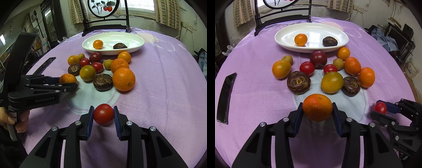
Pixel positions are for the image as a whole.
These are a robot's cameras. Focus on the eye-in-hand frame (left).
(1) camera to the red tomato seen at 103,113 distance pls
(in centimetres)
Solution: Close to 10.0 cm.
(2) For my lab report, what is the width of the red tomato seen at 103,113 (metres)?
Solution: I'd estimate 0.030 m.
